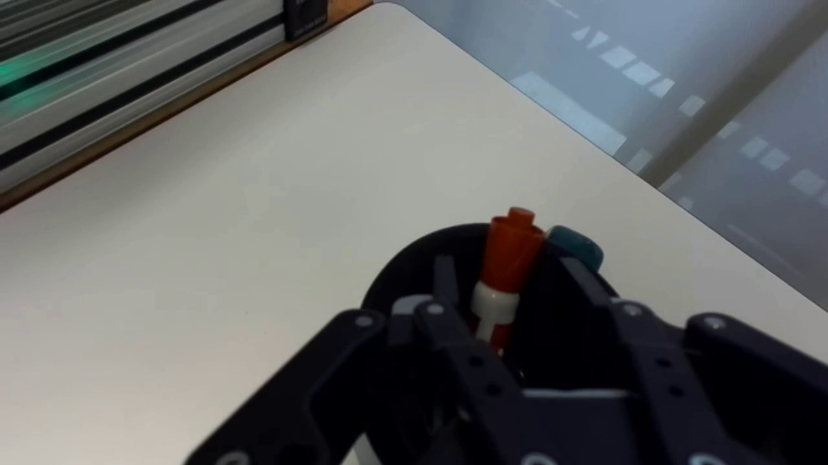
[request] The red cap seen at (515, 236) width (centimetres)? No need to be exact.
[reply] 2 centimetres
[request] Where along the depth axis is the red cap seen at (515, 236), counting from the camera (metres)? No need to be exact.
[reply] 0.16 metres
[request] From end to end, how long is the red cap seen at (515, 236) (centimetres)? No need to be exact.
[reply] 3 centimetres
